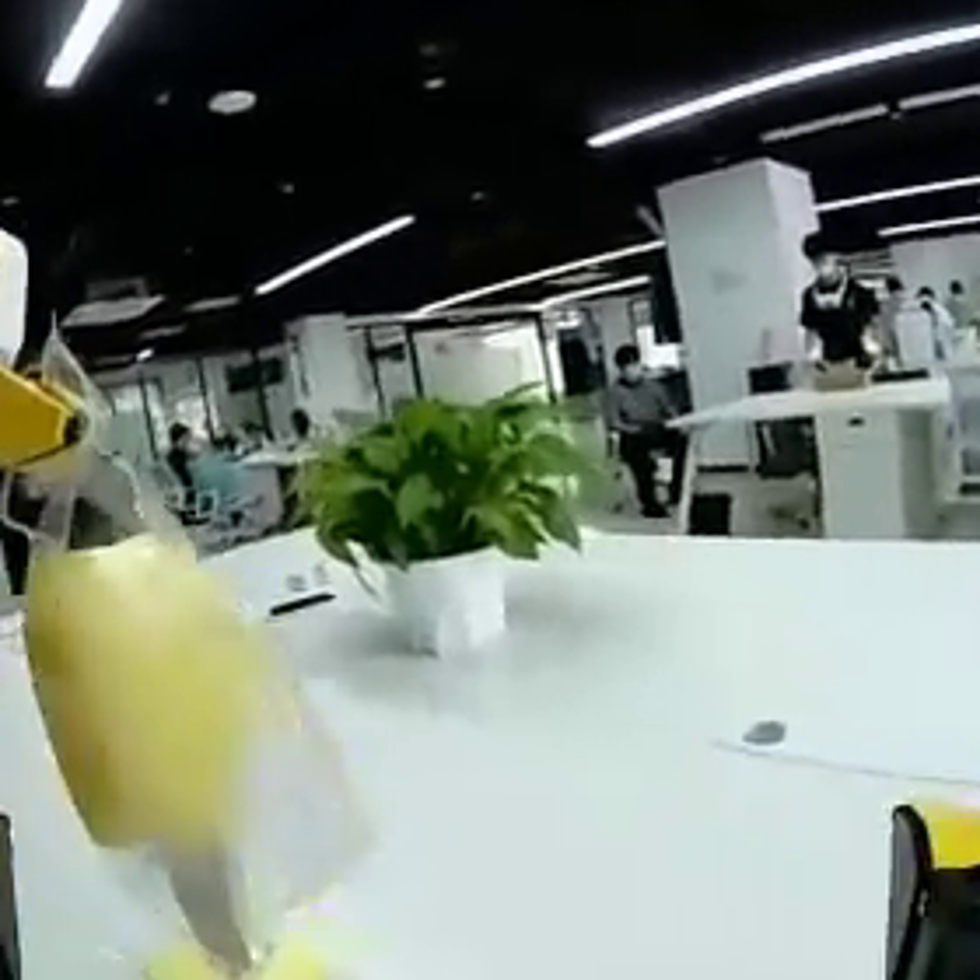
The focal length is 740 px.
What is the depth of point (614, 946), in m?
0.368
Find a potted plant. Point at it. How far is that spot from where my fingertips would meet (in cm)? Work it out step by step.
Where the fingertips would meet: pixel (515, 799), depth ≈ 12.8 cm
Potted plant: pixel (442, 491), depth ≈ 84.0 cm
Forward = object depth - fingertip depth = 84.0 - 12.8 = 71.2 cm
Right of the fingertips ≈ -2.4 cm
Down from the fingertips ≈ -6.3 cm
Total distance = sqrt(forward^2 + right^2 + down^2) = sqrt(71.2^2 + (-2.4)^2 + (-6.3)^2) = 71.5 cm
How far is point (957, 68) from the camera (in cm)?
307.5
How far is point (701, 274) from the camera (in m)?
5.165
